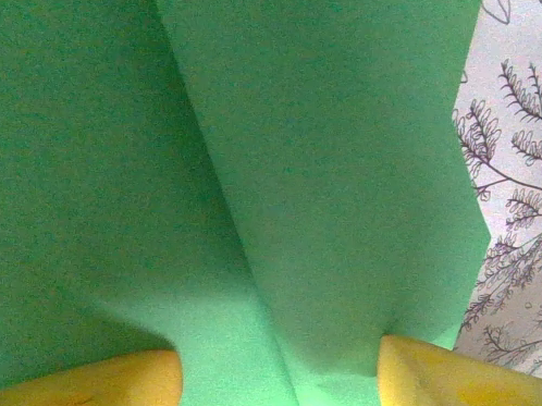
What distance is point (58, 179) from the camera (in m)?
0.067

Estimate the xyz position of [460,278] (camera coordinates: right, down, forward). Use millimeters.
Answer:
(50, 20, 112)

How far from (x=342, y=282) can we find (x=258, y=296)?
0.019m

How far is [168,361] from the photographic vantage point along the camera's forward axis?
8.7cm

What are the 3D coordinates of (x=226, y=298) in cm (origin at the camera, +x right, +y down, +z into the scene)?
(-0.9, 2.0, 8.9)

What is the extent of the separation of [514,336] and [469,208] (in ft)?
0.285

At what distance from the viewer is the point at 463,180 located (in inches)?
4.04

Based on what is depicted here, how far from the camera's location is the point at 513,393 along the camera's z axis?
6.8cm

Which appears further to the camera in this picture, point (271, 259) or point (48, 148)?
point (271, 259)

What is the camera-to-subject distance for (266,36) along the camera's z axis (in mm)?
72

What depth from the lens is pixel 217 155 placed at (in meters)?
0.079

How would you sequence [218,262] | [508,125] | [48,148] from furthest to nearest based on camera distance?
1. [508,125]
2. [218,262]
3. [48,148]

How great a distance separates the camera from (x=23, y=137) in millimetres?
63

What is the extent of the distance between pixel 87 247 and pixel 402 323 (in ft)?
0.249

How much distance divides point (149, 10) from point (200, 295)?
53 mm

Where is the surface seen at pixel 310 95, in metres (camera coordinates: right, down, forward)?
(0.007, -0.020, 0.079)

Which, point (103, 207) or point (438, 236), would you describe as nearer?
point (103, 207)

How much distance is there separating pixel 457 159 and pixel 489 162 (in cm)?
1.8

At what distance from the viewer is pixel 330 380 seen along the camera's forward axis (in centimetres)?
10.7

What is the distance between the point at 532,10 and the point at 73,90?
99 mm

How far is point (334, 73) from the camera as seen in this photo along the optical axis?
7.8 centimetres

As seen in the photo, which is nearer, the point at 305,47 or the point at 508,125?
the point at 305,47

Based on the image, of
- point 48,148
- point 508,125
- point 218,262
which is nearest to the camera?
point 48,148
